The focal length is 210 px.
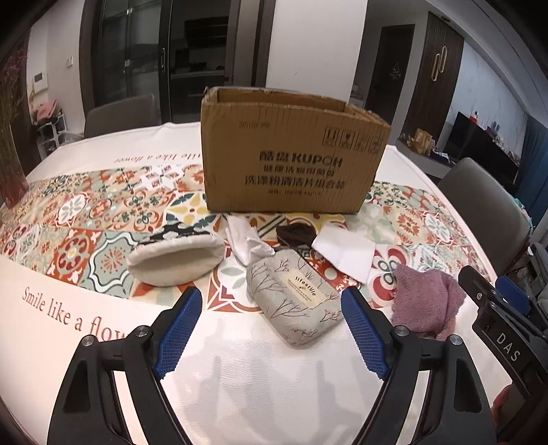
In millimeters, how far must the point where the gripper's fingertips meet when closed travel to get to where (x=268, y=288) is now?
52

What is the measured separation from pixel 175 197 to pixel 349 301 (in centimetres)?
29.6

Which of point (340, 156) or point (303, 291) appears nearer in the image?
point (303, 291)

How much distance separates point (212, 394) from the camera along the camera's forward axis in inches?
5.30

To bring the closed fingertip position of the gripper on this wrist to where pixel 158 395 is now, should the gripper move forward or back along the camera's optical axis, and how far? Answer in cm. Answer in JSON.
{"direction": "back", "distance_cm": 8.8}

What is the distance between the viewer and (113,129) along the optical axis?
1.856 ft

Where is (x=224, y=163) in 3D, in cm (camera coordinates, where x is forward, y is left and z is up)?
(23.1, 5.5, 8.1)

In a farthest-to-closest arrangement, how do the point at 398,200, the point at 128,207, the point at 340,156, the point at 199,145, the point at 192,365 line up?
the point at 199,145, the point at 398,200, the point at 128,207, the point at 340,156, the point at 192,365

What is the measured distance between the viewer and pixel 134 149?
1.432 feet

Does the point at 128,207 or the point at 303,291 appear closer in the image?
the point at 303,291

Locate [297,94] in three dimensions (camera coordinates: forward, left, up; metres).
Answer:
(0.297, -0.043, 0.233)

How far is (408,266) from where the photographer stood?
0.752ft

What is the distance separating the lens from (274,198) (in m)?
0.278

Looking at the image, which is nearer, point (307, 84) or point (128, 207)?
point (128, 207)

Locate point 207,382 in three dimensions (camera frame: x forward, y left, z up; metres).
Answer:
(0.142, 0.056, -0.129)

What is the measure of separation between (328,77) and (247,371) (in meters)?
1.541

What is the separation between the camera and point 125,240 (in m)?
0.236

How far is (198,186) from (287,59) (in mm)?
1251

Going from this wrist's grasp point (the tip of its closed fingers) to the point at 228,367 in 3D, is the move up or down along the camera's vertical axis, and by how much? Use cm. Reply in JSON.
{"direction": "down", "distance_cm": 8.3}

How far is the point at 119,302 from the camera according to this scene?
17.7cm

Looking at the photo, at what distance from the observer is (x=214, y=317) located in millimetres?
187

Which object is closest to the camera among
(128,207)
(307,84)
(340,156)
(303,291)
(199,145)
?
(303,291)

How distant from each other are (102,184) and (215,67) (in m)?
3.461

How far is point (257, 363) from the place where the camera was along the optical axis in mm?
160

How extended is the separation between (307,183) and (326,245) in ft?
0.270

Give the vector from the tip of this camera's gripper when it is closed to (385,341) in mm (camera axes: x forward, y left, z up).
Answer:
(-64, -45, -9)

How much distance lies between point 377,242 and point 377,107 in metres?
3.287
